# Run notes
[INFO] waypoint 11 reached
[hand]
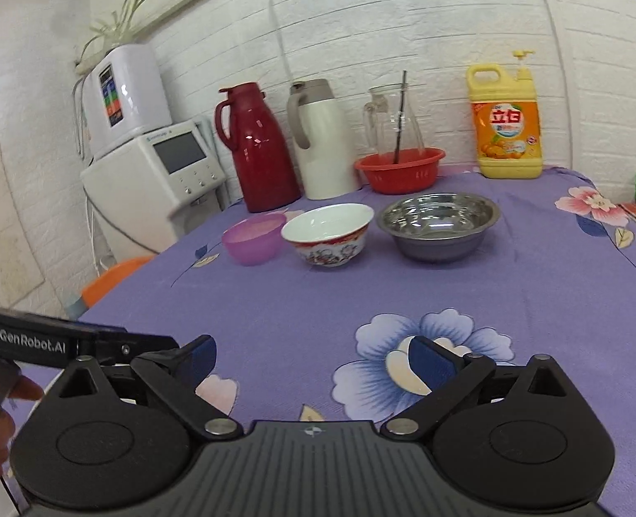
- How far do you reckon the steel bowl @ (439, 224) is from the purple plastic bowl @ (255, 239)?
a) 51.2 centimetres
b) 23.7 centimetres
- b
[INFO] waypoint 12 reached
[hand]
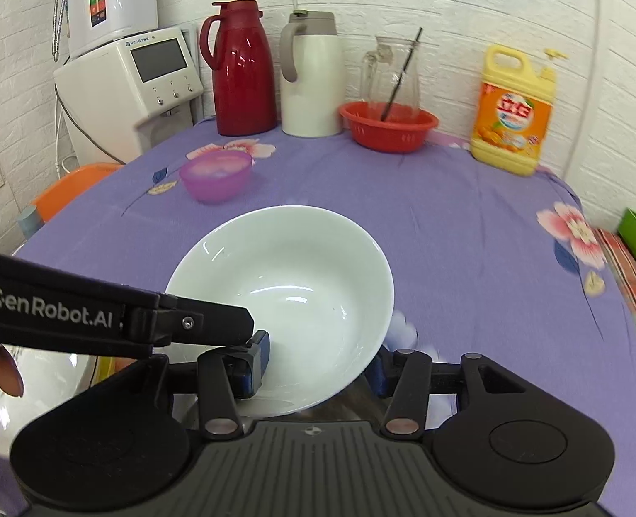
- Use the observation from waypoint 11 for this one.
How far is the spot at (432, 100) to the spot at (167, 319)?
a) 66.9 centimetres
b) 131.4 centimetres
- a
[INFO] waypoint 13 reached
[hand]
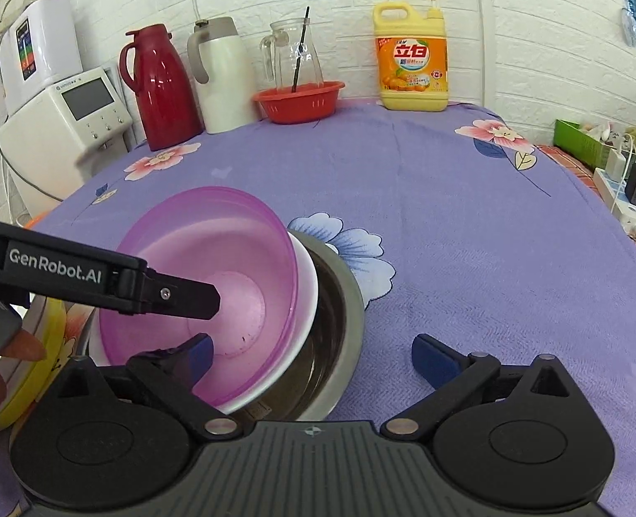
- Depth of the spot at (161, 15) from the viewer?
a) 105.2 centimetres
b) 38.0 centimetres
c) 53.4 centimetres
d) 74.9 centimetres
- c
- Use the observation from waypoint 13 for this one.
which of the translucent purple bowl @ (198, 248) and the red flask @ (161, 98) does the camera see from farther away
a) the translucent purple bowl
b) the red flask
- b
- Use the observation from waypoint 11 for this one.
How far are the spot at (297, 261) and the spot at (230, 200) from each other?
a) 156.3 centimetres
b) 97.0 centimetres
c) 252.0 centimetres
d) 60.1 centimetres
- d
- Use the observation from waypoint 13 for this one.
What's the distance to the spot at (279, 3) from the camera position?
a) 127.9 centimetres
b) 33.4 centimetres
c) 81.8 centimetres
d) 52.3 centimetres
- d
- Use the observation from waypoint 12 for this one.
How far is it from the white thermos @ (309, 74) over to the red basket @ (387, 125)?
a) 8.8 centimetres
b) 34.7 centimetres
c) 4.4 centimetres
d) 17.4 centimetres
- d
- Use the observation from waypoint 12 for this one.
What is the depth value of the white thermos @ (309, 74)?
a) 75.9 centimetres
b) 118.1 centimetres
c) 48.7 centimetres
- c
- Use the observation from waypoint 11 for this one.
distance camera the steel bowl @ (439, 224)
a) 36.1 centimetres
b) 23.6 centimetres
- a
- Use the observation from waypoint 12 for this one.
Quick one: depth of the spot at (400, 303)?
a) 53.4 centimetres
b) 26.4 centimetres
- b
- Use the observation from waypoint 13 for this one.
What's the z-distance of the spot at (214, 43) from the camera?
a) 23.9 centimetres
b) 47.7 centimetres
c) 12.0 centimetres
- b
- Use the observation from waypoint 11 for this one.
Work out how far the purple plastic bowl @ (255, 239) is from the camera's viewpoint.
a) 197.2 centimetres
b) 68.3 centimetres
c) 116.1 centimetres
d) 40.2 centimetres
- d
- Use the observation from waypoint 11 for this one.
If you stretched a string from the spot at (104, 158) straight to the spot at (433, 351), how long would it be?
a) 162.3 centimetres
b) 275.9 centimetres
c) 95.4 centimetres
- c
